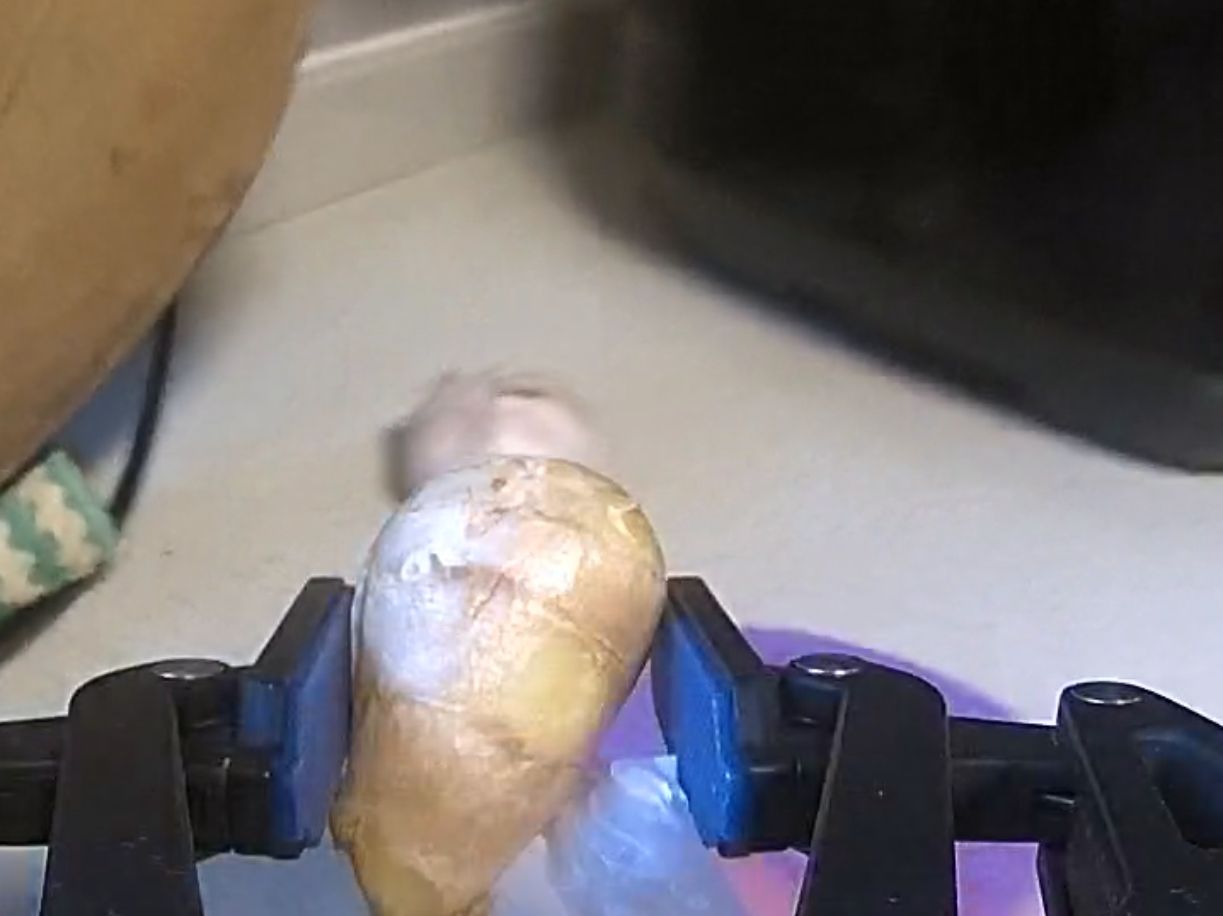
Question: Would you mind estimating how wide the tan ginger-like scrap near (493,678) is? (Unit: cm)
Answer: ~2.8 cm

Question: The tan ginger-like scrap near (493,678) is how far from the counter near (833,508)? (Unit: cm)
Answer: ~24.3 cm

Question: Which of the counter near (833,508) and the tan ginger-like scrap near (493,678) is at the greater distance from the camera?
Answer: the counter

